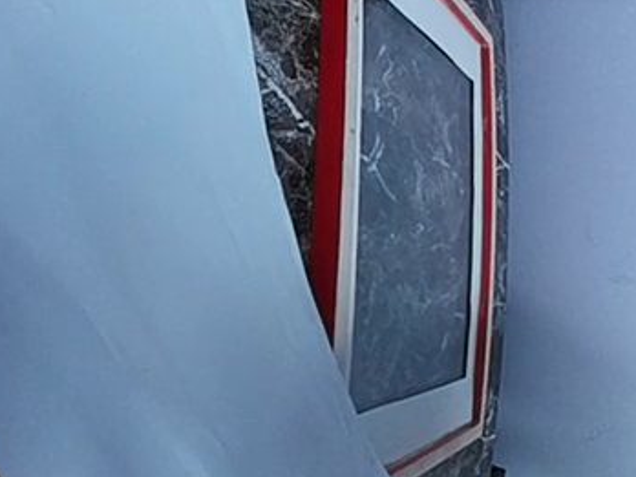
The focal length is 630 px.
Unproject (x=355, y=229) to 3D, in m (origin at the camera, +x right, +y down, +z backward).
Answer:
(0.023, -0.006, -0.394)

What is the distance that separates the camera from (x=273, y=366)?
31.3cm

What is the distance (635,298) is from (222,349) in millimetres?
659

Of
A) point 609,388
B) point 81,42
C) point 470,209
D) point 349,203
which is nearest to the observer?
point 81,42

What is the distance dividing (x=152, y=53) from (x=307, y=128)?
136 millimetres

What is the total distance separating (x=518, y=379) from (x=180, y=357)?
0.669 metres

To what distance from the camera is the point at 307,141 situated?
0.372 meters

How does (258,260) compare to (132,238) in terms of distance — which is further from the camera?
(258,260)

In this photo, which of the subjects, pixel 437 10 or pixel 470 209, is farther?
pixel 470 209

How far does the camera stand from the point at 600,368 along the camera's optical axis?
2.496ft

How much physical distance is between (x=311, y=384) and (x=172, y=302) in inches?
4.81

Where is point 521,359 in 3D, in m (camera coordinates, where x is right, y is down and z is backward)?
(0.278, 0.163, -0.815)

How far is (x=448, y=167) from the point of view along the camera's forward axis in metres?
0.582

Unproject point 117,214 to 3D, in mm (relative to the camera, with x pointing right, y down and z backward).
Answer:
(-75, -9, -227)

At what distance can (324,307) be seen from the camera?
1.197 ft

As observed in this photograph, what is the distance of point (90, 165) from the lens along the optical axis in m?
0.216

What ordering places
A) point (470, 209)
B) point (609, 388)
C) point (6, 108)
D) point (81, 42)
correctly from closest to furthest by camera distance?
point (6, 108) → point (81, 42) → point (470, 209) → point (609, 388)

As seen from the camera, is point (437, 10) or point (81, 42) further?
point (437, 10)

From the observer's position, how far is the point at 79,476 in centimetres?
19.2

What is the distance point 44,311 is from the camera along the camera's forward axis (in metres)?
0.192

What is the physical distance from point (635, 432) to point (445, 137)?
0.480 metres

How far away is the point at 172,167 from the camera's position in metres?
0.260
